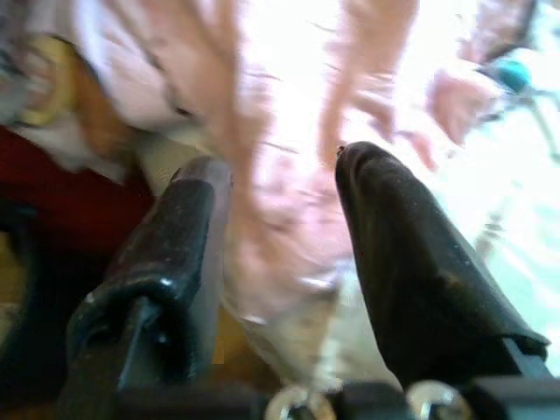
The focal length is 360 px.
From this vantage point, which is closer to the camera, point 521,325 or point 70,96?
point 521,325

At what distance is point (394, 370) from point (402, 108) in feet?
0.595

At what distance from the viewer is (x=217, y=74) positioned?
242 mm

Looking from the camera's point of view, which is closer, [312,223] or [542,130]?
[312,223]

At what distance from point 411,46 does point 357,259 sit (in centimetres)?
19.6

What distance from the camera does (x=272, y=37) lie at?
0.223m

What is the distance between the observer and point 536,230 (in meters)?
0.227

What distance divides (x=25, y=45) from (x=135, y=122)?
117mm

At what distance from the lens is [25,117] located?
0.280 m

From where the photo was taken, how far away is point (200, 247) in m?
0.061

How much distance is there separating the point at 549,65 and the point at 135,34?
0.303m

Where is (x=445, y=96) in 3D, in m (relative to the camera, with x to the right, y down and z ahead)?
(0.108, -0.071, 0.222)

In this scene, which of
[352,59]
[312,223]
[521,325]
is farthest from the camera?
[352,59]

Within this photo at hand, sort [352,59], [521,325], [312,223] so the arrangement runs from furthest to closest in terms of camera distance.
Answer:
[352,59] → [312,223] → [521,325]

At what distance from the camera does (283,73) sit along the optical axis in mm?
216

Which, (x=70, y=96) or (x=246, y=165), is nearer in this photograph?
(x=246, y=165)

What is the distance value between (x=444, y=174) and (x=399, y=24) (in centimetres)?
11.0

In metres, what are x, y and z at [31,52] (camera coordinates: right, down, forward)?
(-0.191, -0.121, 0.273)

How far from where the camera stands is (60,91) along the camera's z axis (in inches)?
10.51

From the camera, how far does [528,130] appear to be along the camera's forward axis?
0.817 ft

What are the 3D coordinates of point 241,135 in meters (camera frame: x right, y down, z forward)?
(-0.023, -0.047, 0.232)

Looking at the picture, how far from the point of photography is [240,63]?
23.0 centimetres

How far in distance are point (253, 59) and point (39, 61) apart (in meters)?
0.177
